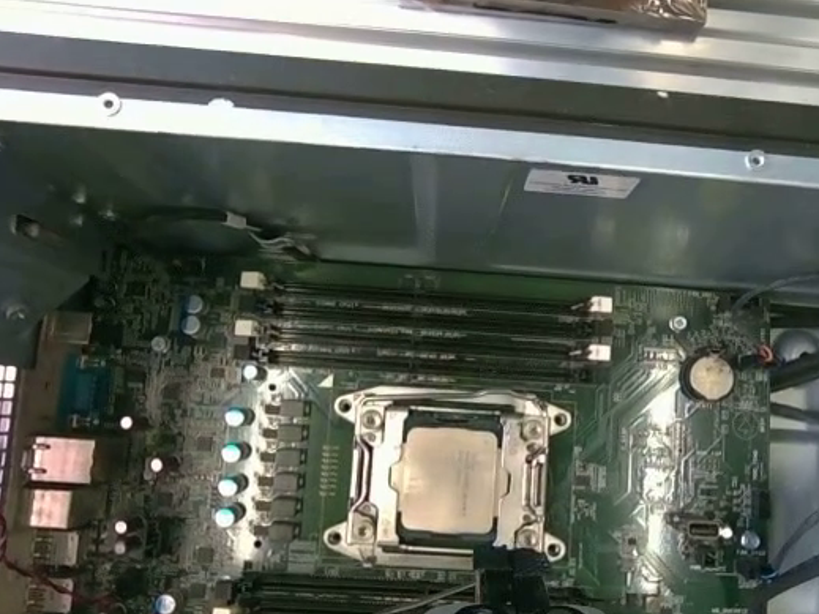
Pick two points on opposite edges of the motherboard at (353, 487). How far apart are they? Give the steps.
Real span ≈ 30.4 cm
Edge pixels: (32, 475), (769, 503)
Span in pixels = √((769 - 32)² + (503 - 475)²) = 738 px
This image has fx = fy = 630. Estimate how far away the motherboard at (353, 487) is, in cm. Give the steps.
Depth = focal length × real span / span in pixels = 630 × 30.4 / 738 = 26.0 cm
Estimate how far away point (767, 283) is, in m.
0.271
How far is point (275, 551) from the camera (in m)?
0.267
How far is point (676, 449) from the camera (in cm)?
28.1
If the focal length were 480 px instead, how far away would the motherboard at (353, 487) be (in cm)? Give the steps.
Depth = focal length × real span / span in pixels = 480 × 30.4 / 738 = 19.8 cm
